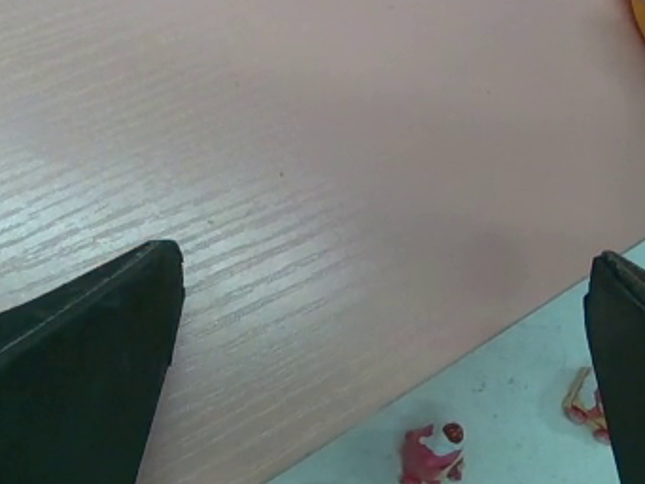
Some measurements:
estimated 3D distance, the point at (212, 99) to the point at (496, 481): 428 mm
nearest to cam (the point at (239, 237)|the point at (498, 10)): The point at (239, 237)
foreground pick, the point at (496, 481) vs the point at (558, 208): The point at (558, 208)
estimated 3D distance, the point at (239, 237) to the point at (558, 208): 83 mm
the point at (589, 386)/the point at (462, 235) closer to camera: The point at (462, 235)
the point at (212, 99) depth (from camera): 176 mm
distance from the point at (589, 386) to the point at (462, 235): 407 mm
